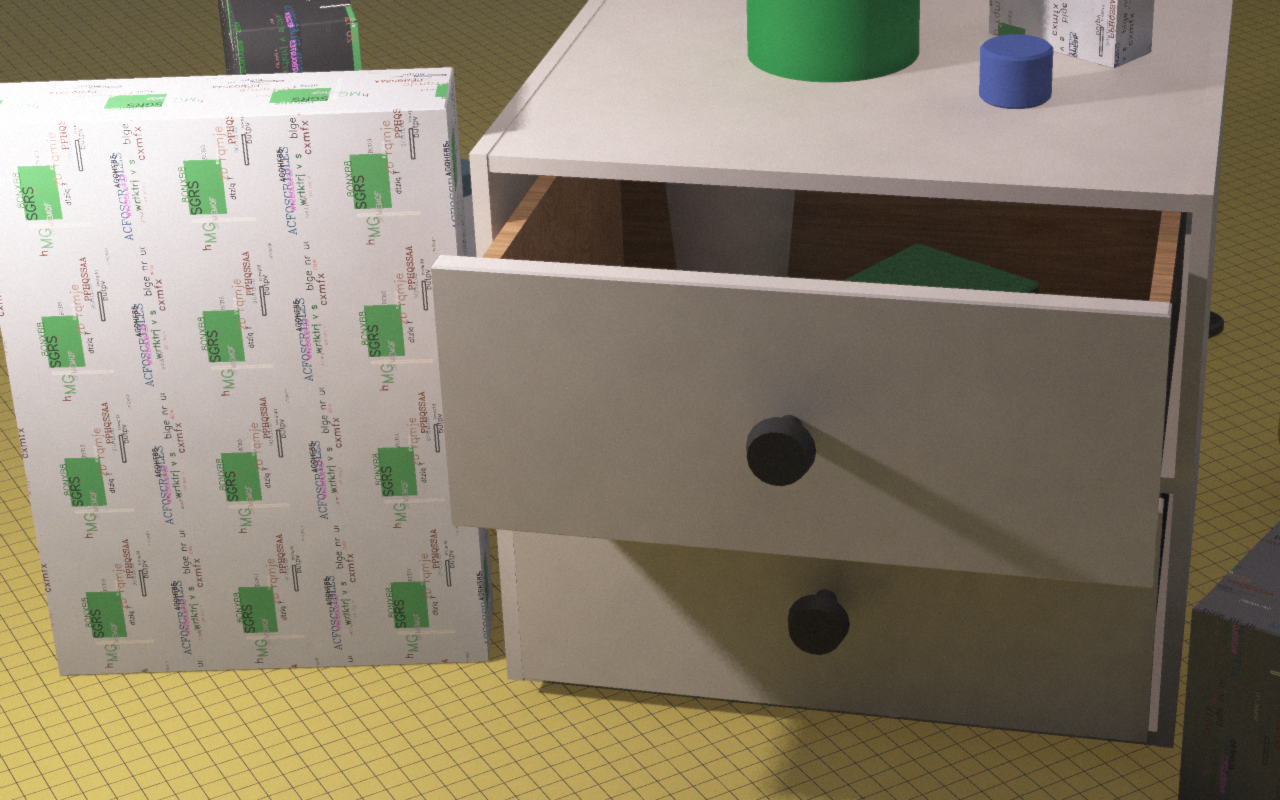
distance camera the box seen at <238, 368>
Answer:
115.7 cm
distance camera the cylinder seen at <1016, 71>
Answer:
110.7 cm
distance camera point <603, 547>
Answer:
115.6 cm
distance camera point <1200, 274>
Answer:
104.0 cm
distance camera point <585, 583>
Answer:
116.7 cm
distance camera point <325, 14>
Answer:
116.2 cm
